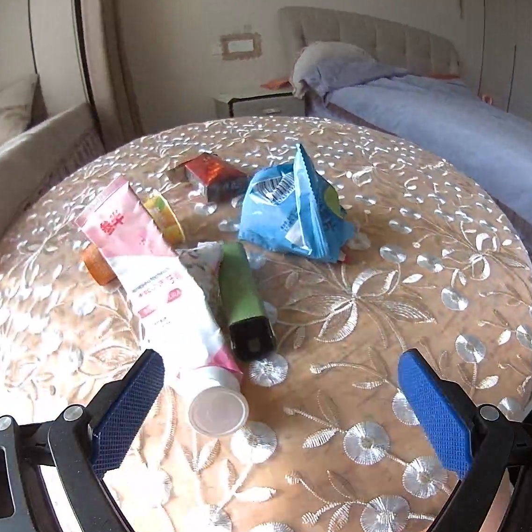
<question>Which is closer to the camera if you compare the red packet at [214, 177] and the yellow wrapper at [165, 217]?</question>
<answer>the yellow wrapper</answer>
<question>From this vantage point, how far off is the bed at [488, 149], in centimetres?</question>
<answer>68.2cm</answer>
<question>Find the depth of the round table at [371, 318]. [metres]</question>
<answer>0.189m</answer>
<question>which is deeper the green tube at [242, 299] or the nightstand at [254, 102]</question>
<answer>the nightstand</answer>
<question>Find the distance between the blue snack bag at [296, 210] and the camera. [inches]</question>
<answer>7.8in</answer>
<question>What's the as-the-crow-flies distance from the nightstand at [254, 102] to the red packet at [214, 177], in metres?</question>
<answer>1.406m</answer>
